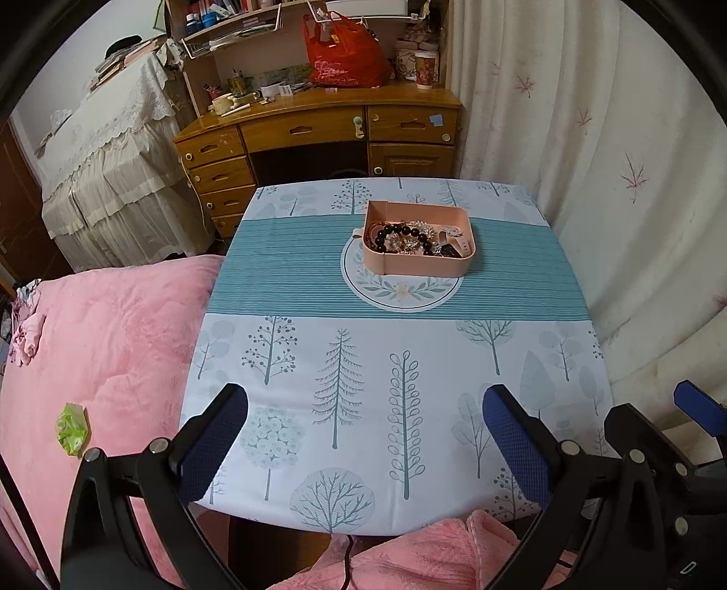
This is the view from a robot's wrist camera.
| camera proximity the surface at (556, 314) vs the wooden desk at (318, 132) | the surface at (556, 314) |
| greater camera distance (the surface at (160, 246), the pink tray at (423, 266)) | the surface at (160, 246) |
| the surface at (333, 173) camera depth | 54.0 in |
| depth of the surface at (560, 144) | 15.0 in |
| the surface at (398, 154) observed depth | 37.9 in |
